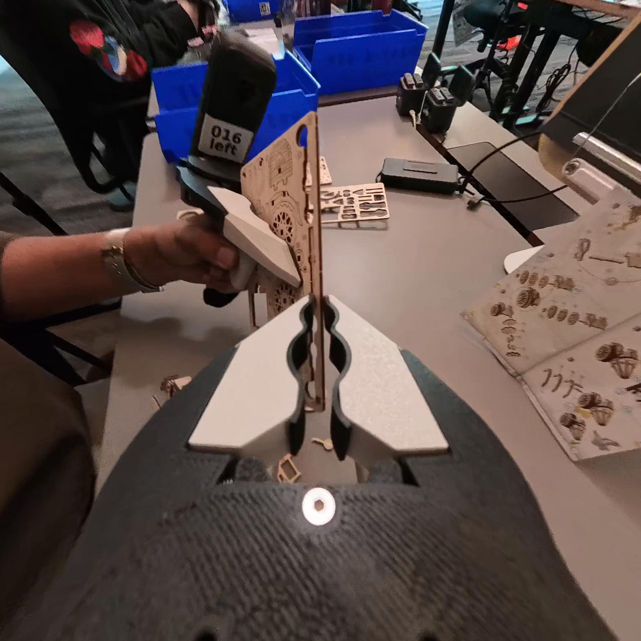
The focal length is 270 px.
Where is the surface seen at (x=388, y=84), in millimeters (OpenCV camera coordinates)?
(181, -631, 719)

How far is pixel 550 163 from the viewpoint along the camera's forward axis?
0.920 ft

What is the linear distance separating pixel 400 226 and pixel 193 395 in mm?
421

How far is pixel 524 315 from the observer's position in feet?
0.894

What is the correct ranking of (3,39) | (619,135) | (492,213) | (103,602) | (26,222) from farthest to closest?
(26,222), (3,39), (492,213), (619,135), (103,602)

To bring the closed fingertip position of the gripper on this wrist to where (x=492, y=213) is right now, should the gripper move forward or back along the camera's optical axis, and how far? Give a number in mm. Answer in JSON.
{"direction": "forward", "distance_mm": 283}

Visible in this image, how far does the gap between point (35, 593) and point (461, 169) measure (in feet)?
2.565

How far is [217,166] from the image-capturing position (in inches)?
8.64

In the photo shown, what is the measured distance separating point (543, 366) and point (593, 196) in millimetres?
163

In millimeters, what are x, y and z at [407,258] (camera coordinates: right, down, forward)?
(125, -89, 388)

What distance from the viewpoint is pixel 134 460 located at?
0.199 feet

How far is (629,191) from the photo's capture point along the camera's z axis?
8.74 inches

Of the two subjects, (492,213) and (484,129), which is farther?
(484,129)

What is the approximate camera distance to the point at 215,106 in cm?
20.3

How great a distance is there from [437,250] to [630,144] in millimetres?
197

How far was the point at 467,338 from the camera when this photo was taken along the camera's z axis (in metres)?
0.319

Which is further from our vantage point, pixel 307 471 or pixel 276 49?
pixel 276 49

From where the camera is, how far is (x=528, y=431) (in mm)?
264

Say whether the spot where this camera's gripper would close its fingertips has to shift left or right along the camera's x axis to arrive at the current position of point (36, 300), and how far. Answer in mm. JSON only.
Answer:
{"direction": "left", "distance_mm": 316}

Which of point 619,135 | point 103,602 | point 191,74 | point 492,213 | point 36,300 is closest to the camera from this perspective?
point 103,602

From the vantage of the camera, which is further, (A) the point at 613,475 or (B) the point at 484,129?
(B) the point at 484,129

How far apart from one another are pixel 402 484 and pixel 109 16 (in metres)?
1.250

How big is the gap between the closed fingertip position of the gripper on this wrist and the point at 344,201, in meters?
0.345

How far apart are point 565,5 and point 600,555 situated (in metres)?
2.318

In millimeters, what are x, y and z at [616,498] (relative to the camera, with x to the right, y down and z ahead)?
(257, 155, 234)

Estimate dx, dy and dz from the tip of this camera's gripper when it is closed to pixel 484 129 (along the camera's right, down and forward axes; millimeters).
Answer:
(354, -396, 426)

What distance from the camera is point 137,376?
30.3 cm
